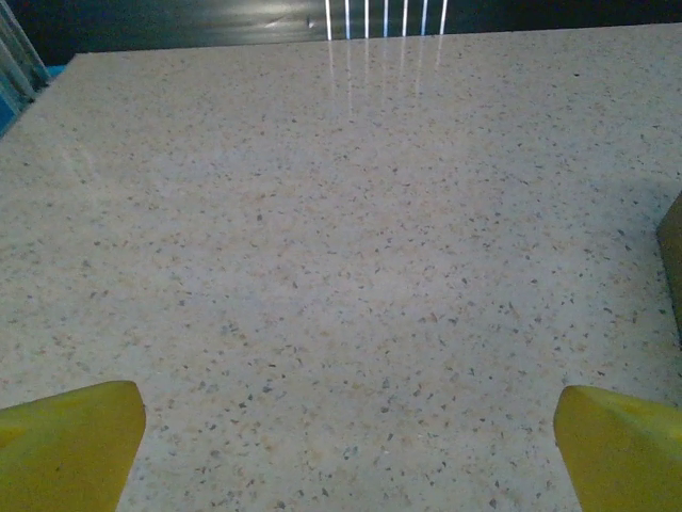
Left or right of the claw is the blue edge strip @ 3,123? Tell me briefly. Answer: Left for the blue edge strip @ 3,123.
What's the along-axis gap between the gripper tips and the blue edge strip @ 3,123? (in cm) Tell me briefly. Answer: About 29.7 centimeters, forward only.
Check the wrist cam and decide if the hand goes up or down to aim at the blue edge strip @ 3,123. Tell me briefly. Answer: Up, toward the blue edge strip @ 3,123.
